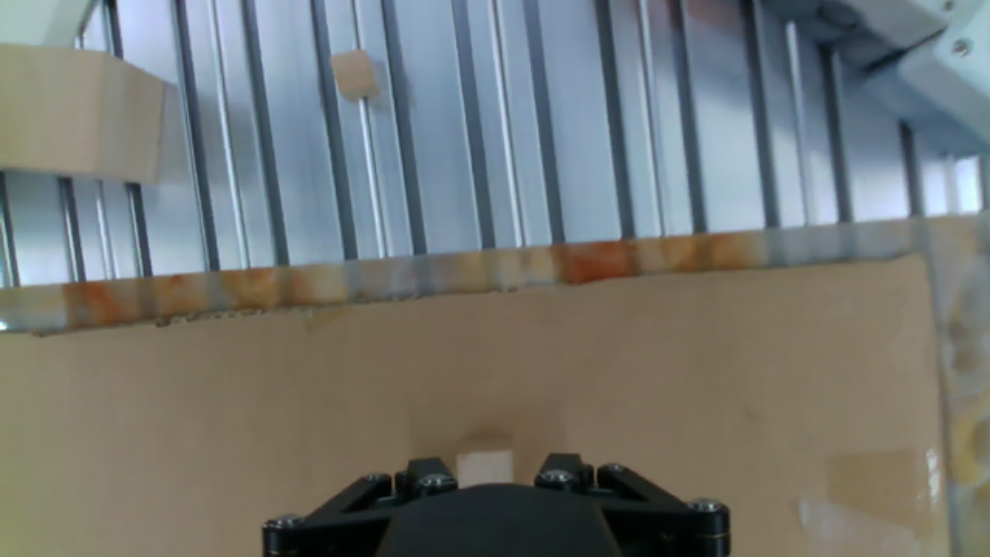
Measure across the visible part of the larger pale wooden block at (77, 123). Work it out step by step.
Actual size ~ 5.9 cm
Edges: (73, 173), (84, 51)
Size in the image = sqrt((84 - 73)**2 + (173 - 51)**2) = 122 px
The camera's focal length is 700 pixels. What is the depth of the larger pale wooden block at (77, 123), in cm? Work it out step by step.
Depth = focal length * actual size / size in the image = 700 * 5.9 / 122 = 33.9 cm
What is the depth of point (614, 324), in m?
0.388
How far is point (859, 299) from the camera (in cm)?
38.6
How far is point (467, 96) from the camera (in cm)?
40.0
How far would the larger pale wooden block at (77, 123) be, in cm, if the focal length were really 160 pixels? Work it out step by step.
Depth = focal length * actual size / size in the image = 160 * 5.9 / 122 = 7.7 cm
